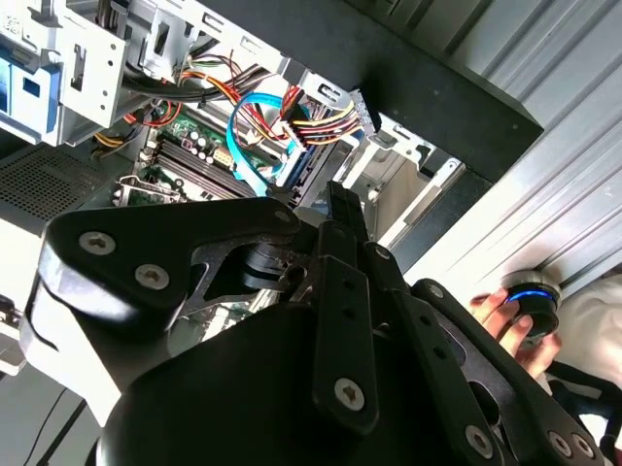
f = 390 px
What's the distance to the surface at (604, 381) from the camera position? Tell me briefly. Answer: Estimated at 66.5 centimetres.
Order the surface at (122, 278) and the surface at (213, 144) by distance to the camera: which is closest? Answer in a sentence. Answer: That's the surface at (122, 278).
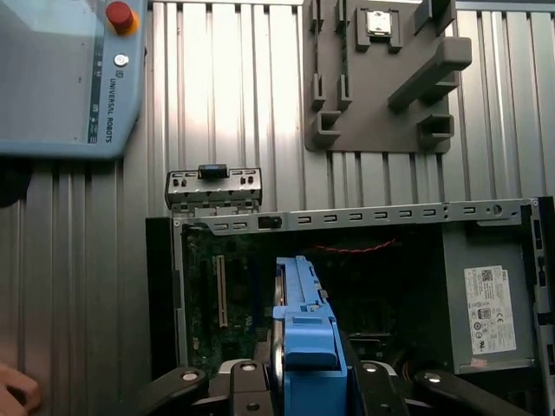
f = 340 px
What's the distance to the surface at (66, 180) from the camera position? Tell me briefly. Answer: Estimated at 43.9 centimetres.
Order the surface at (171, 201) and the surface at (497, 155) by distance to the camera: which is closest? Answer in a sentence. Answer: That's the surface at (171, 201).
